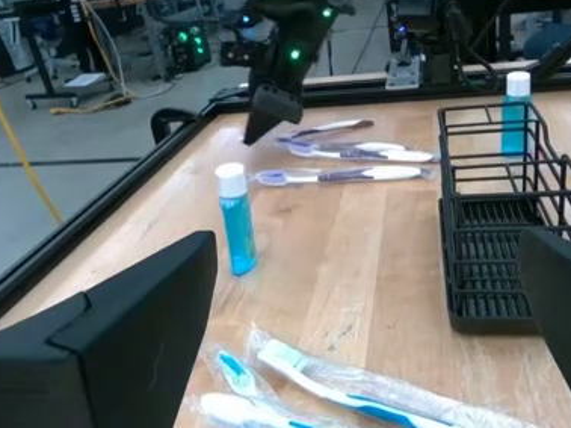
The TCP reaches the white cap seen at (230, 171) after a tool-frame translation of 0.082 meters to the left, 0.085 meters down and 0.264 meters forward.
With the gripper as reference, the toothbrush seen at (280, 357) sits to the left.
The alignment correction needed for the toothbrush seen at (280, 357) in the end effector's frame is 0.036 meters to the left and 0.171 meters down.
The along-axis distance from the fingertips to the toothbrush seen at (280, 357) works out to 0.155 meters.
